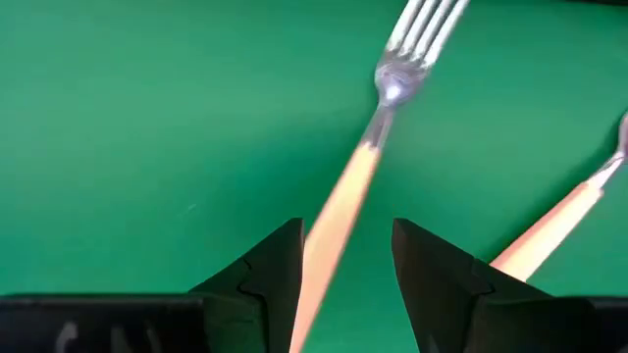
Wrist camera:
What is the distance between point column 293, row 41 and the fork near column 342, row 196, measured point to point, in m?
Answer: about 0.089 m
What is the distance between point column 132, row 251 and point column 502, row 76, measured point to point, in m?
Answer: about 0.234 m
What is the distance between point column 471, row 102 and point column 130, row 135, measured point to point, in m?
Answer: about 0.192 m
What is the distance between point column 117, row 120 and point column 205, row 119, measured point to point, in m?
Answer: about 0.050 m
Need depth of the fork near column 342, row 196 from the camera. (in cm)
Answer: about 17.7 cm
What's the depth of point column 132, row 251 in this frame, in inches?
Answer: about 7.3 in
